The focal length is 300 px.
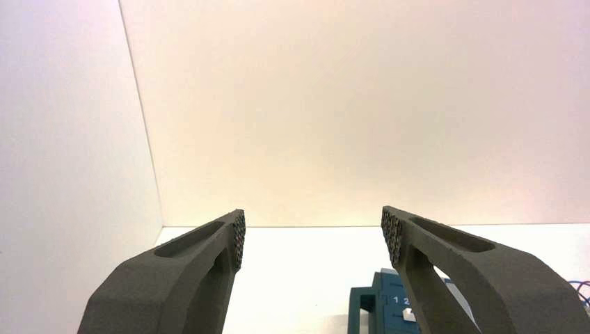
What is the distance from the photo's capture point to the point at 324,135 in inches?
24.12

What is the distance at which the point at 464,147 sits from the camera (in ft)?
2.07

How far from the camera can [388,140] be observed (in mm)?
620

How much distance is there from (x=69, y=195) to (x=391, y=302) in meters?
0.46

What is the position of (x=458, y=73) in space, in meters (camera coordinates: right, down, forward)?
(0.308, -0.178, 0.562)

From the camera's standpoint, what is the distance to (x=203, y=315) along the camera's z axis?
0.341ft

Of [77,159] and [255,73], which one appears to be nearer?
[77,159]

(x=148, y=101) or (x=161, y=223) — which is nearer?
(x=148, y=101)

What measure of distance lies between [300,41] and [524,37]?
1.323ft

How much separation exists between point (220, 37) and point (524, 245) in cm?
77.8

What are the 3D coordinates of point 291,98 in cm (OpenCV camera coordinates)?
(-0.6, -13.3, 57.7)

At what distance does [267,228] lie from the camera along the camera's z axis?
70.0 cm

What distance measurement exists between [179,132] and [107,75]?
16.5cm

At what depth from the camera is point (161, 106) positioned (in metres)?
0.58

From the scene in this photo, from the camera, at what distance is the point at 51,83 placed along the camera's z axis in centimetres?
35.6

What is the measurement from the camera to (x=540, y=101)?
58.9 centimetres

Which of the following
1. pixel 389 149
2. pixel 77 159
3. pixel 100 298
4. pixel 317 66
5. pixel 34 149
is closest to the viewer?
pixel 100 298

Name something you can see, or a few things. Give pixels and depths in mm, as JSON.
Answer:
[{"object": "box", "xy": [379, 303], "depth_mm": 435}]
